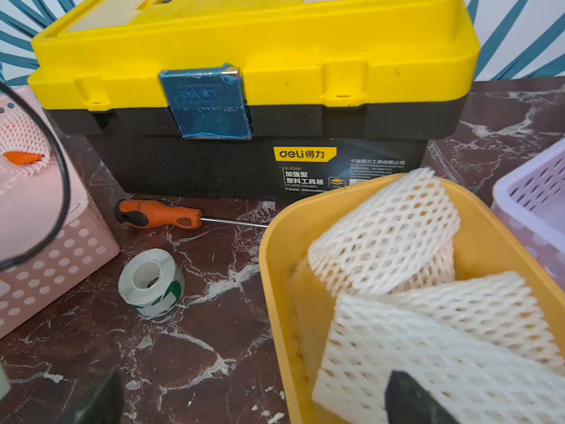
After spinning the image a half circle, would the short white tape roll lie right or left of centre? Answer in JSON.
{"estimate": "right"}

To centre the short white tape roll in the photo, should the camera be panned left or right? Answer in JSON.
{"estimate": "left"}

